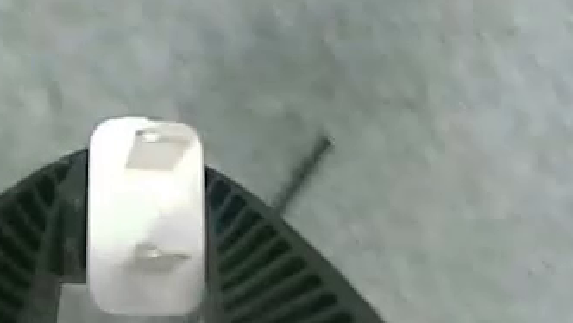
[request] Give me the width of the white two-prong plug, please. Report lengths in m.
[reply] It measures about 0.018 metres.
[request] Estimate the actual length of the white two-prong plug. Report lengths in m.
[reply] Probably 0.030 metres.
[request] how far between the white two-prong plug @ (x=142, y=242) and the thin black lead @ (x=306, y=170)
Report lengths in m.
[reply] Roughly 0.227 metres in a straight line.
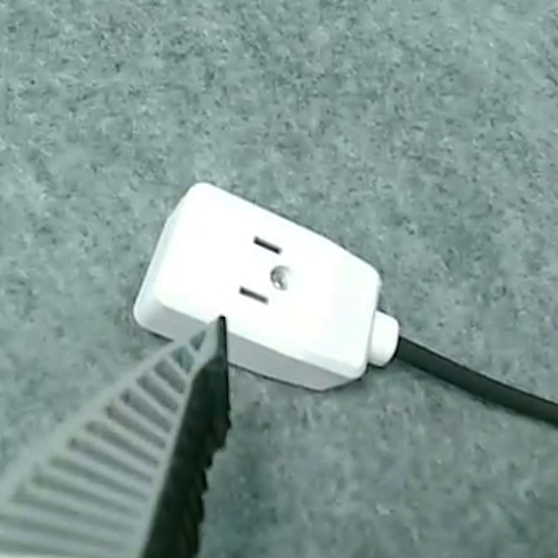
[request] Give me the width of the socket, please. Report lengths in m.
[reply] It measures about 0.033 metres.
[request] Estimate the actual length of the socket. Report lengths in m.
[reply] Probably 0.057 metres.
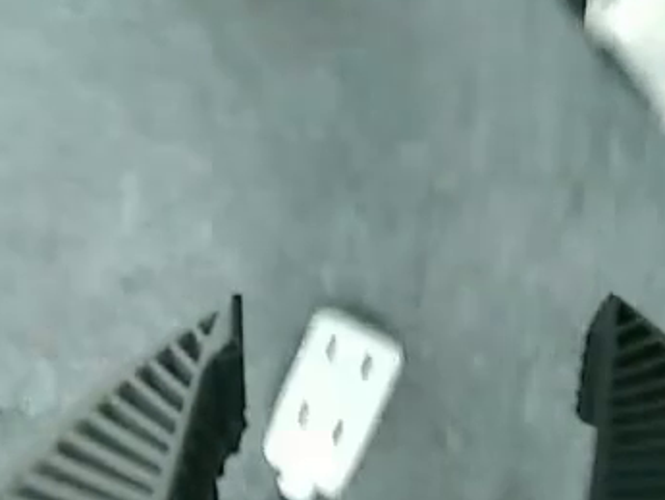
[request] Give me the width of the white socket, please. Report lengths in m.
[reply] It measures about 0.034 metres.
[request] Estimate the actual length of the white socket. Report lengths in m.
[reply] Probably 0.066 metres.
